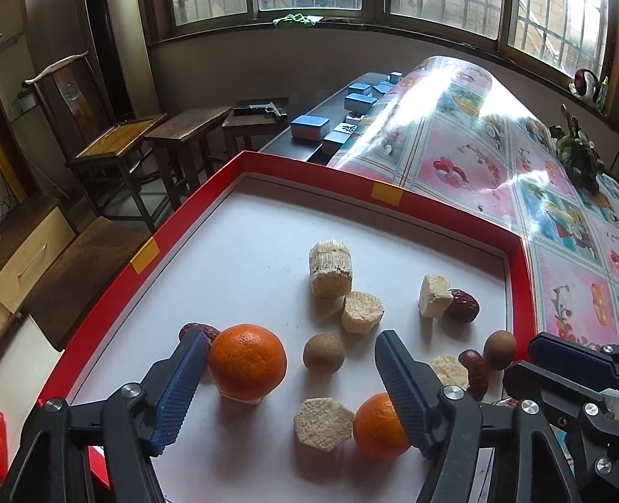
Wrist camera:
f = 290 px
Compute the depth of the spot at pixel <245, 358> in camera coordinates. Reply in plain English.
In this image, the depth of the spot at pixel <245, 358> is roughly 4.2 inches.
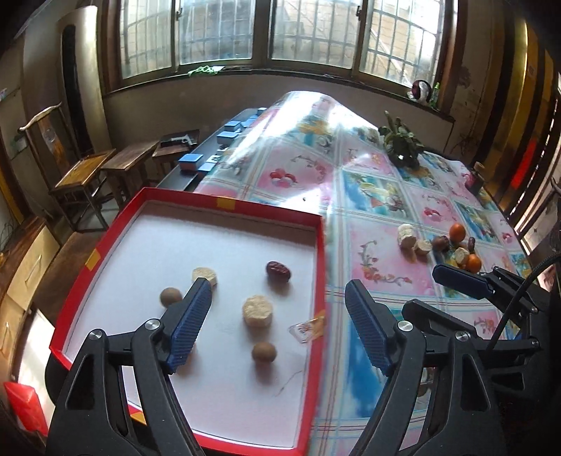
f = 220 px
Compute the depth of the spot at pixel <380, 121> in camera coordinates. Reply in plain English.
In this image, the depth of the spot at pixel <380, 121> is roughly 45.7 inches.
